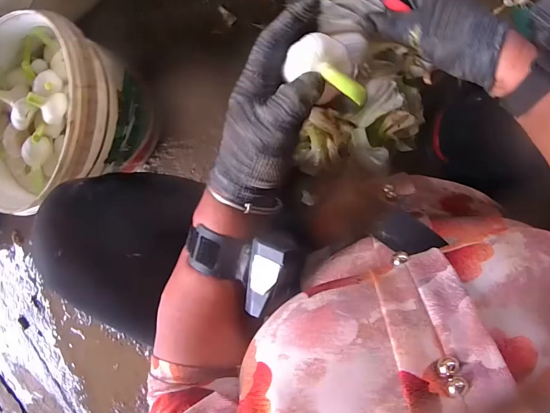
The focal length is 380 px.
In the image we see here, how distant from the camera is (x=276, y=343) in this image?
0.230m

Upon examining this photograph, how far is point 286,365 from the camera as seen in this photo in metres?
0.212

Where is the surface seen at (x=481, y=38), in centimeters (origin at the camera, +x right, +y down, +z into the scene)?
(14.7, -12.0, 22.5)

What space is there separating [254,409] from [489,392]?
136mm

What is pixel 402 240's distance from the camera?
279mm

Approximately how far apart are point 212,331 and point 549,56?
0.346 metres

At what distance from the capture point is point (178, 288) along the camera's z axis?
1.028ft

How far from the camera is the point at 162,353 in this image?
0.309 m

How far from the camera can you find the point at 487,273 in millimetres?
198

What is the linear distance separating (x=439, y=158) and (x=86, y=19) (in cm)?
81.1

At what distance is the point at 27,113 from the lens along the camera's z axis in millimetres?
466

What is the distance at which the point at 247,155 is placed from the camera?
266mm

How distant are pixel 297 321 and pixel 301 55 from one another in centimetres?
18.8

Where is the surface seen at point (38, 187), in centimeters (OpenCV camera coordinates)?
(-37.5, -1.7, 51.3)

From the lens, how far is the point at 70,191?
35.4 centimetres

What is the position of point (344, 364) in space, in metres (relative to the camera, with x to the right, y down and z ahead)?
(0.035, 0.088, 0.195)
